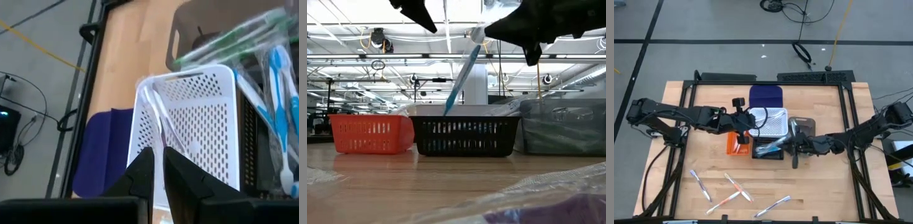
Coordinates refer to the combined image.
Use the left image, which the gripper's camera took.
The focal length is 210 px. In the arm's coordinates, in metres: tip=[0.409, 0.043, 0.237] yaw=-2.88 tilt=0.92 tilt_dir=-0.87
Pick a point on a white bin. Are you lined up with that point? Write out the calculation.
White bin: at (199, 122)
Going straight down, the gripper lands at: (225, 194)
Error right in the picture ≈ -0.021 m
Error up in the picture ≈ 0.118 m
Picture right, in the arm's axes = (cos(yaw), sin(yaw)) = (cos(-2.88), sin(-2.88)) = (-0.966, -0.259)
Picture up, in the arm's axes = (-sin(yaw), cos(yaw)) = (0.259, -0.966)
Move = error right × picture right + error up × picture up = -0.021 × (-0.966, -0.259) + 0.118 × (0.259, -0.966) = (0.051, -0.109) m
Target = tip + move = (0.409, 0.043) + (0.051, -0.109) = (0.460, -0.066) m
Distance to move = √(0.051² + (-0.109)²) = 0.120 m
Lined up (within 0.02 m)? 0.120 ≥ 0.02, so no
